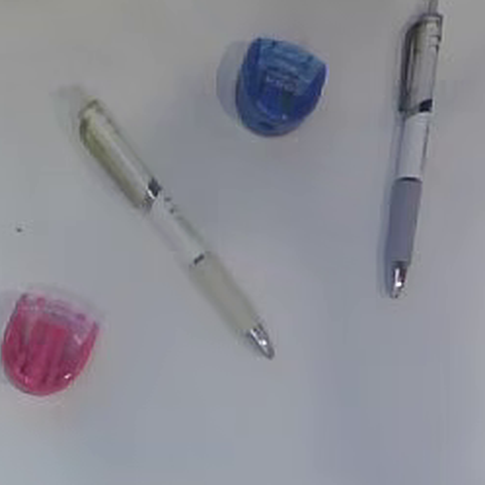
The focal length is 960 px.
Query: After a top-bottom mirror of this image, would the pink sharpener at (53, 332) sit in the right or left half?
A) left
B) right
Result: A) left
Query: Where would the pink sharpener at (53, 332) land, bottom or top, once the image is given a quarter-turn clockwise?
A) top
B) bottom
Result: A) top
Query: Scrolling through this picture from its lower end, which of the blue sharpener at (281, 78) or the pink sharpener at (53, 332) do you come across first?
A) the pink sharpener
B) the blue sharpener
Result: A) the pink sharpener
